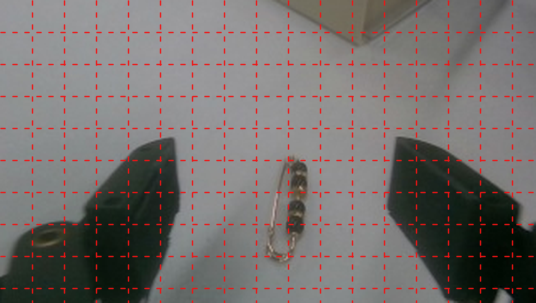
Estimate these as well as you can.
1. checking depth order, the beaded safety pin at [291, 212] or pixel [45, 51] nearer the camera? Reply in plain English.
The beaded safety pin at [291, 212] is closest.
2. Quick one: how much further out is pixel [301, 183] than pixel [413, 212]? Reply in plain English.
Pixel [301, 183] is farther by 77 mm.
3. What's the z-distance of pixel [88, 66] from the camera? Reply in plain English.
197 mm.
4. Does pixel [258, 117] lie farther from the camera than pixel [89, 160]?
yes
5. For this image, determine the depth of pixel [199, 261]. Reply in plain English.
138 mm or so.
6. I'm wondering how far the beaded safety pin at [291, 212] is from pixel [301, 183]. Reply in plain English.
Somewhere around 17 mm.
